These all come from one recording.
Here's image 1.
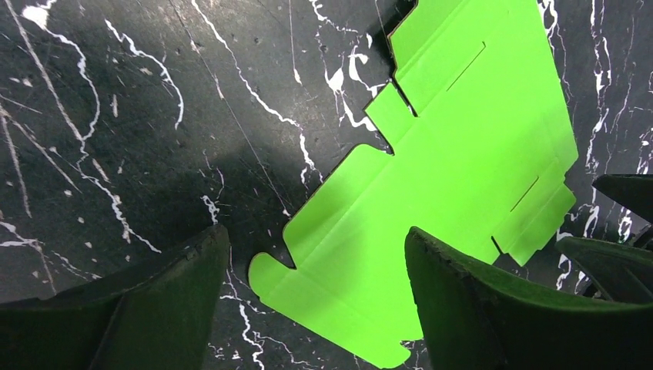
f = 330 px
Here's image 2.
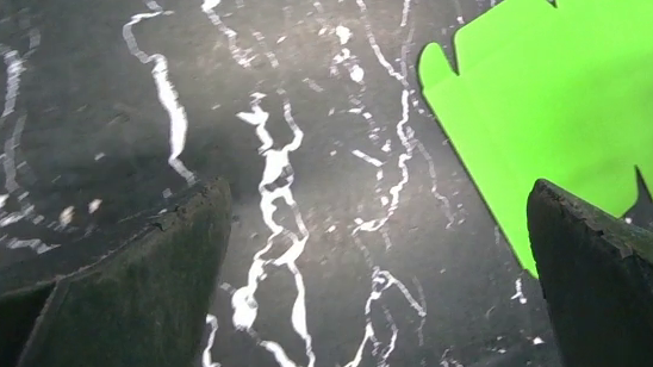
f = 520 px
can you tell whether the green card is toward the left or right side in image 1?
Right
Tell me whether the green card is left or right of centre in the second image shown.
Right
